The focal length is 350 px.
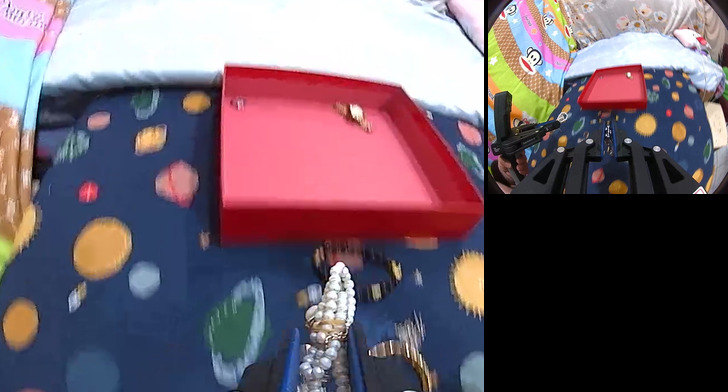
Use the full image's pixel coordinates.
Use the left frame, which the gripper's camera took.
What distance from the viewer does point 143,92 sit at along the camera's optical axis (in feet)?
1.434

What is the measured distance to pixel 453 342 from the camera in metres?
0.221

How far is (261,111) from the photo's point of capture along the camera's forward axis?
0.421 metres

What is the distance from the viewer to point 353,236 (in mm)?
279

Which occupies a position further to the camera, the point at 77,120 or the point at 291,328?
the point at 77,120

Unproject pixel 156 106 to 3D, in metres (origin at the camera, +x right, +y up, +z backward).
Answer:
(-0.109, 0.113, -0.419)

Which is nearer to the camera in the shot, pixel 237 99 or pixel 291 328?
pixel 291 328

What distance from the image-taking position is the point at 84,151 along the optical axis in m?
0.354

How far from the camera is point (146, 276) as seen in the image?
0.252m

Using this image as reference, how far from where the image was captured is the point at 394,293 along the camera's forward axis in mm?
253

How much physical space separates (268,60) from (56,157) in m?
0.296

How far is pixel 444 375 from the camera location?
202 millimetres

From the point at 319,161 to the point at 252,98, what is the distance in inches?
5.33

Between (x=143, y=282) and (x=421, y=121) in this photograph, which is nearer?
(x=143, y=282)

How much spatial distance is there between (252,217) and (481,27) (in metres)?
1.064

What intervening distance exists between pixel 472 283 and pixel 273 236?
0.630 feet

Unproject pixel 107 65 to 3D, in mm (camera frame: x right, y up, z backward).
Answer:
(-185, 174, -415)
